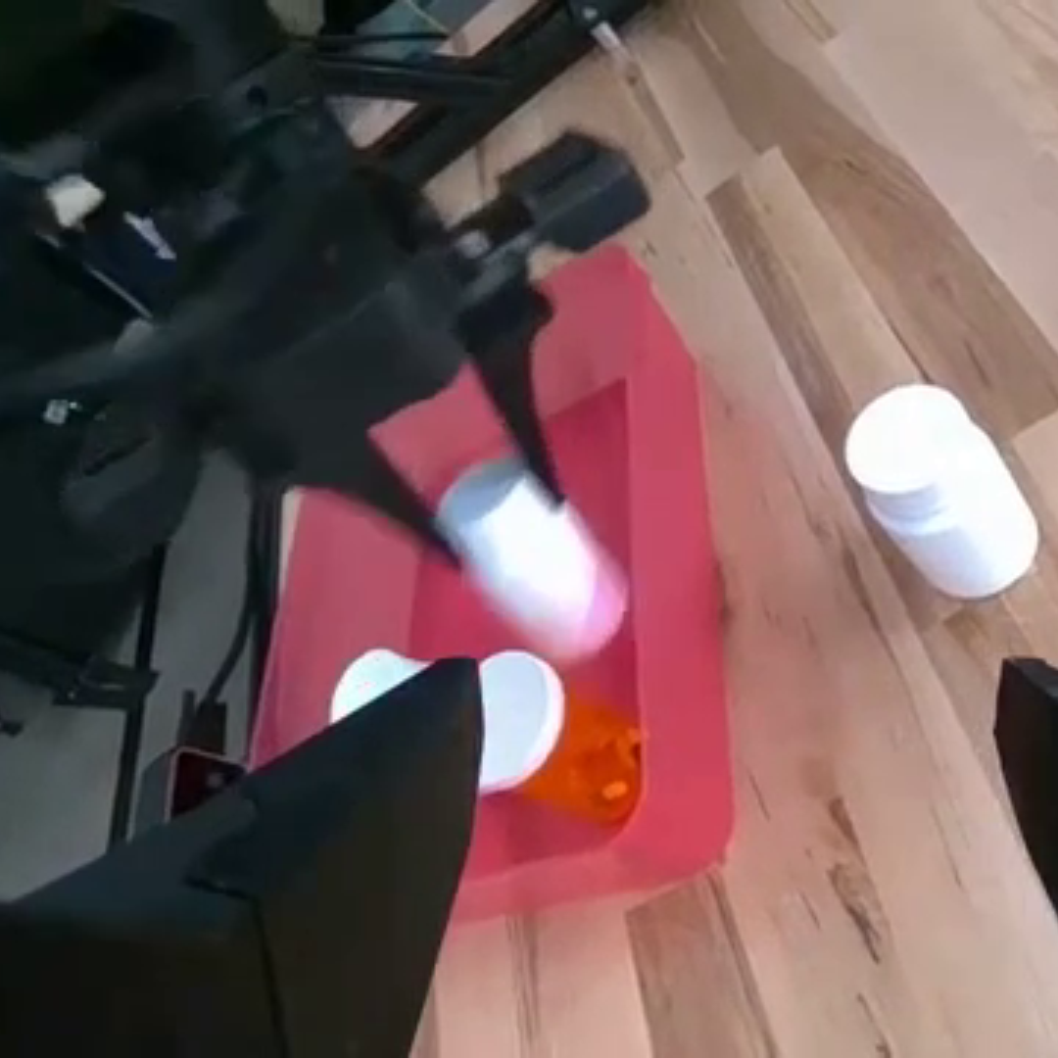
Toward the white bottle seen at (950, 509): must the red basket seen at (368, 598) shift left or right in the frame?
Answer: right
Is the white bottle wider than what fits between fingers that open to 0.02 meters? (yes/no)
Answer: yes
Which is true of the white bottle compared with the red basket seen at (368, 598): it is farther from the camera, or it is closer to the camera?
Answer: closer
